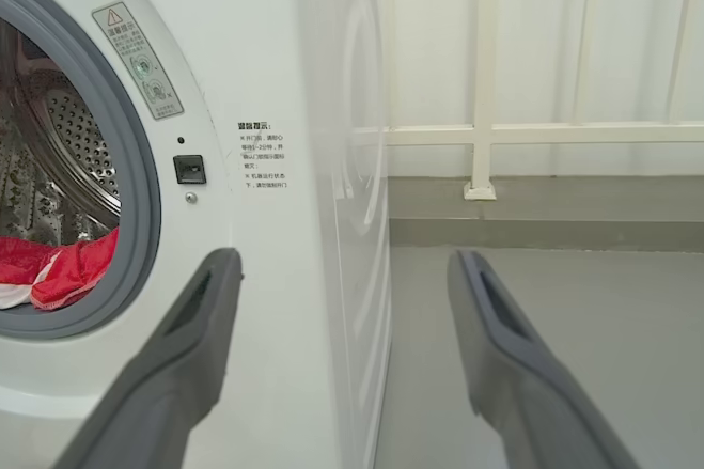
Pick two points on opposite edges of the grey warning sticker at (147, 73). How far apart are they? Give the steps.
True size: about 8.1 cm
Edge pixels: (107, 6), (172, 115)
Size in pixels = sqrt((172 - 107)^2 + (115 - 6)^2) = 127 px
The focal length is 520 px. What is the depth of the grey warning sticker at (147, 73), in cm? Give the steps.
Distance from the camera = focal length * true size / size in pixels = 520 * 8.1 / 127 = 33.2 cm
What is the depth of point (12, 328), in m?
0.48
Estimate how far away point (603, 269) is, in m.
0.99
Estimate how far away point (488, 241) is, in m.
1.09
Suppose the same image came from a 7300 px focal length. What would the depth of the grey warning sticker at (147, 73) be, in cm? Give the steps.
Distance from the camera = focal length * true size / size in pixels = 7300 * 8.1 / 127 = 465.6 cm
